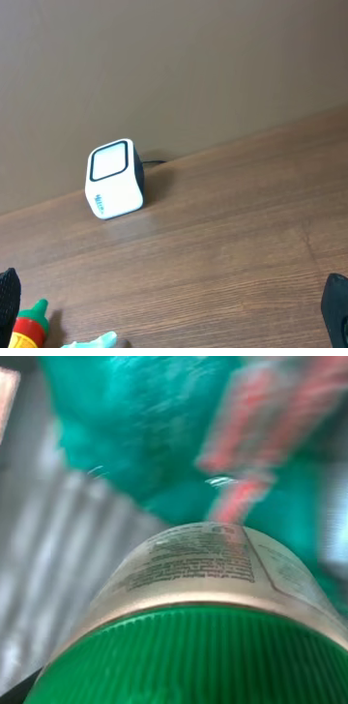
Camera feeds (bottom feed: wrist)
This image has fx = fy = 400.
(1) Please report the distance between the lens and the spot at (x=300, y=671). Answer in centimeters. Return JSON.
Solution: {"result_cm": 5.8}
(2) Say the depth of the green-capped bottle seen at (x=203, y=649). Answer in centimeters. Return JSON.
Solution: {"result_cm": 5.9}
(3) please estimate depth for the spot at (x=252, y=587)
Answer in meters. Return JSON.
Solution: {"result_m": 0.074}
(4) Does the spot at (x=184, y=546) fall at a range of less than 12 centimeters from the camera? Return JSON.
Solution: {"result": true}
